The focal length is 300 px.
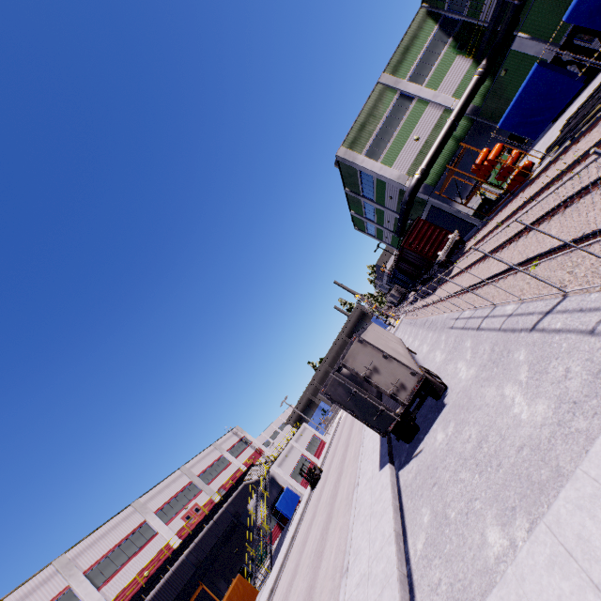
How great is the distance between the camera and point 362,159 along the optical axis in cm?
2923

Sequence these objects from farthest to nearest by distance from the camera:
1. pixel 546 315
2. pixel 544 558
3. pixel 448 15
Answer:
pixel 448 15 → pixel 546 315 → pixel 544 558

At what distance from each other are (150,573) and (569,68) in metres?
51.0

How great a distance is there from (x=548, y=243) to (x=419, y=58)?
29.5 meters

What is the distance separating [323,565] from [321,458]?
2961cm

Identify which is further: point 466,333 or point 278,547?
point 278,547

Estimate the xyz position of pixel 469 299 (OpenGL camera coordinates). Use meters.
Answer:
(8.10, 0.07, -14.45)

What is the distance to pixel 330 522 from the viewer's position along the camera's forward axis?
1606cm

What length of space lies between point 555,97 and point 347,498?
20680mm

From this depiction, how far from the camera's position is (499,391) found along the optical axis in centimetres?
778

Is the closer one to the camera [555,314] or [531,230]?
[555,314]

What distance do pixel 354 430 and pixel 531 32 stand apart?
31.7 metres

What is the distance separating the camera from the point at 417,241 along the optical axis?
27609mm

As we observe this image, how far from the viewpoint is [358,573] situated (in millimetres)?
8242

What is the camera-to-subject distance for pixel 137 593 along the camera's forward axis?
74.3 ft

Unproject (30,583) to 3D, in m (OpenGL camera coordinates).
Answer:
(-20.21, -21.20, -22.50)

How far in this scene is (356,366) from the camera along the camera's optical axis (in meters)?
11.3

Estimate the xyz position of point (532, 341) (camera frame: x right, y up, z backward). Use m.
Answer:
(5.47, -0.96, -7.07)

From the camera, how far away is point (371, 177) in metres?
31.0

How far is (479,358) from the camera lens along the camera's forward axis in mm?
10188

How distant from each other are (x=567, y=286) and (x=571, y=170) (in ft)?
22.8

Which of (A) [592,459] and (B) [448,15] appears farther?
(B) [448,15]

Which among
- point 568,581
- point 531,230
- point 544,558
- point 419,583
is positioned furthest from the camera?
point 531,230
